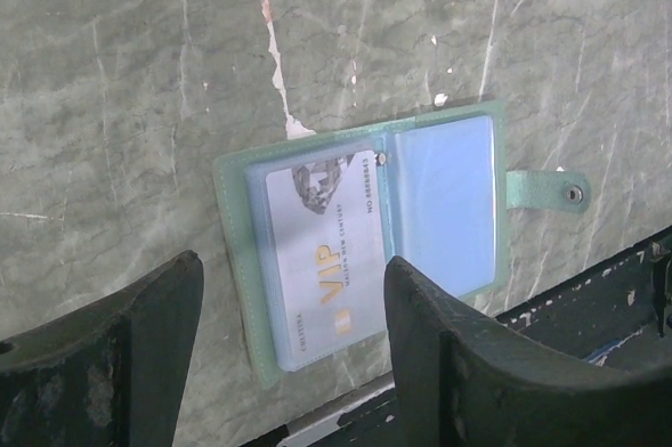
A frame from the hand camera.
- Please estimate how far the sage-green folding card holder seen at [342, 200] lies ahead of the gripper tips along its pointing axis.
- Ignoring sideways offset, the sage-green folding card holder is ahead of the fingertips along the gripper's axis by 5.6 centimeters.
